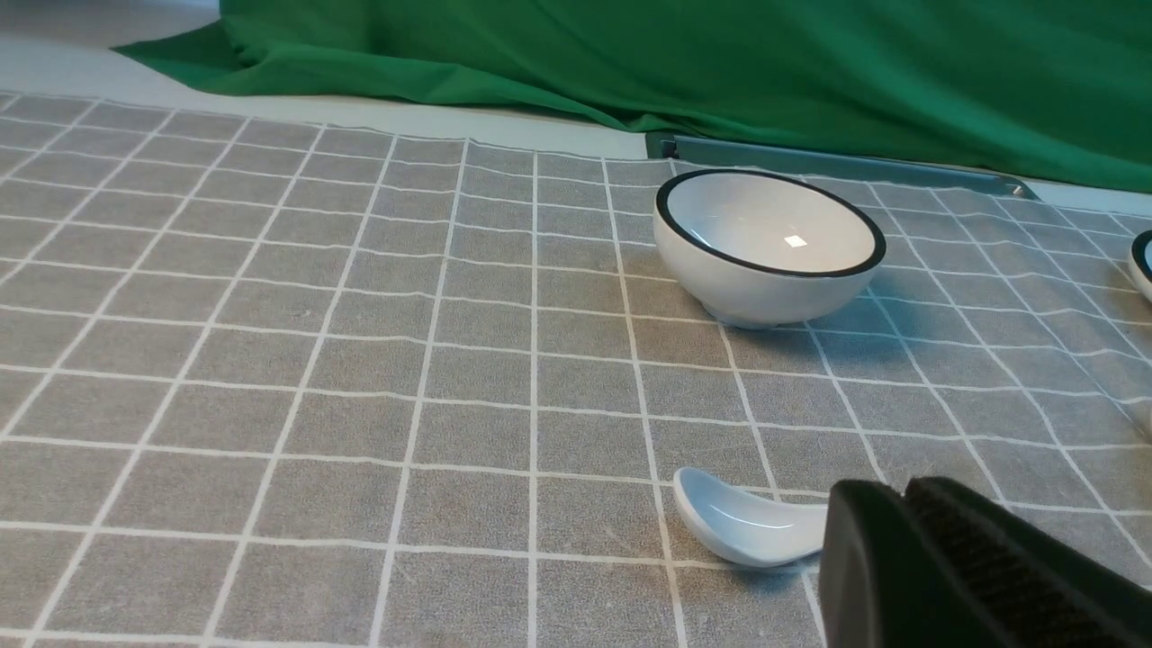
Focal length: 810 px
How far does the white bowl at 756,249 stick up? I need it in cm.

Approx. 5.3 centimetres.

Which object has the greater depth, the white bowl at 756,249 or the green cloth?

The green cloth.

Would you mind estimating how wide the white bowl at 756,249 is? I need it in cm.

Approx. 10.5 centimetres.

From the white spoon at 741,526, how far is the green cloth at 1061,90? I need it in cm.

Approx. 52.6 centimetres.

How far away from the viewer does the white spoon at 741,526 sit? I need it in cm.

Approx. 28.5 centimetres.

